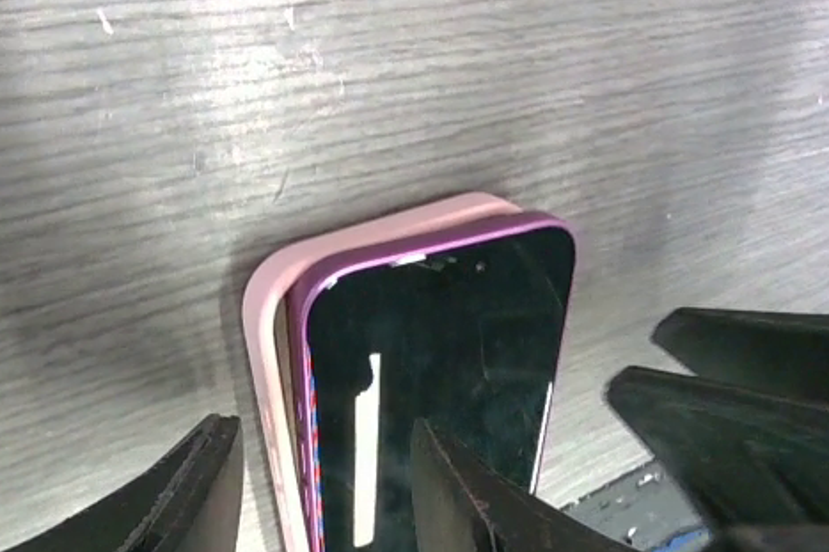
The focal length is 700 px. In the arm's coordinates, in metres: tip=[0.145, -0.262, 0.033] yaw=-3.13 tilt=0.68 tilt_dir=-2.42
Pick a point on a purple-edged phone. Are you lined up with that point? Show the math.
Purple-edged phone: at (435, 325)
Where the gripper would land if lowered straight down: (315, 427)
Error right in the image ≈ 0.027 m
Error up in the image ≈ 0.020 m
Image right, in the arm's axes = (cos(yaw), sin(yaw)) = (cos(-3.13), sin(-3.13)) = (-1.000, -0.012)
Image up, in the arm's axes = (-sin(yaw), cos(yaw)) = (0.012, -1.000)
Move = error right * image right + error up * image up = 0.027 * (-1.000, -0.012) + 0.020 * (0.012, -1.000) = (-0.027, -0.020) m
Target = tip + move = (0.145, -0.262) + (-0.027, -0.020) = (0.118, -0.282) m
Distance to move = sqrt((-0.027)^2 + (-0.020)^2) = 0.034 m
Lined up (within 0.02 m)? 0.034 >= 0.02, so no
